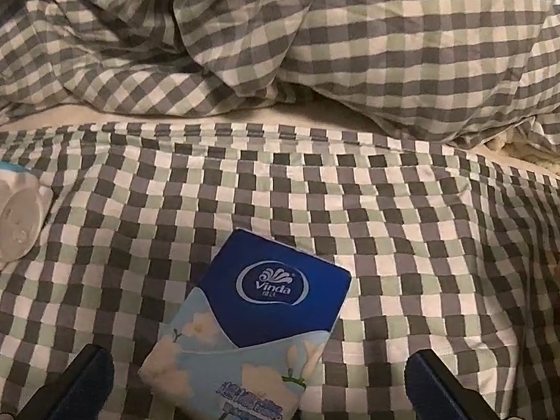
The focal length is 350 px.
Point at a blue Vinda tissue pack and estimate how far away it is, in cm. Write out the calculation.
Position in the image: (237, 357)
Edges: (183, 304), (316, 366)
Span in the image = sqrt((316 - 183)^2 + (366 - 304)^2) = 147 px
True span: about 5.1 cm
Distance from the camera = focal length * true span / span in the image = 350 * 5.1 / 147 = 12.1 cm
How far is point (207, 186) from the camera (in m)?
0.182
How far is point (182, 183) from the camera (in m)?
0.182
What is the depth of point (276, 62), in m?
0.162
